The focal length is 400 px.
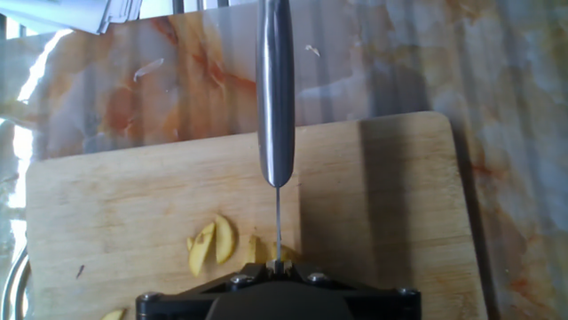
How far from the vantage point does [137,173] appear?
31.3 cm

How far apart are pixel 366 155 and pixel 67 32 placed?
281 millimetres

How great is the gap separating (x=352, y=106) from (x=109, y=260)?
22.6 centimetres

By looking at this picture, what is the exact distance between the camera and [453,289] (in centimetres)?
29.2

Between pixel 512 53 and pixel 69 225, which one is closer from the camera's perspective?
pixel 69 225

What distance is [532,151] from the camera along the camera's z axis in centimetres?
32.3

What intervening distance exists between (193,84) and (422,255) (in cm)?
22.9

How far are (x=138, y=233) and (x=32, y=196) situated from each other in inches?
3.56

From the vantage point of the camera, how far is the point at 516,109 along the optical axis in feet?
1.081

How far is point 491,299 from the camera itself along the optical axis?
0.305 meters

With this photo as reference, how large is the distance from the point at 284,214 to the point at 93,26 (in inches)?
9.27

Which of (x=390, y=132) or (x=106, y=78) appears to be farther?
(x=106, y=78)

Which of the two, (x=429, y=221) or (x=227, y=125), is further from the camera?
(x=227, y=125)

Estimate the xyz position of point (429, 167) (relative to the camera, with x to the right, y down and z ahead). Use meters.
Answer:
(0.109, 0.008, 0.306)

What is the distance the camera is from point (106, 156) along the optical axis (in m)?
0.316

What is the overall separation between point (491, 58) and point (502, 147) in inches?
2.98

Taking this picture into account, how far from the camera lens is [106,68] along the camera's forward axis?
0.348 m

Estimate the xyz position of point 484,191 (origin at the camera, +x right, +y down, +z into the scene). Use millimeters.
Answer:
(156, 28, 319)

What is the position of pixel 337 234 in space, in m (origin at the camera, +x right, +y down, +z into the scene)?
(0.038, 0.058, 0.300)

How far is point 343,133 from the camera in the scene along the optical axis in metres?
0.313

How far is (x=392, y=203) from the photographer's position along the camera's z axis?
0.303 meters
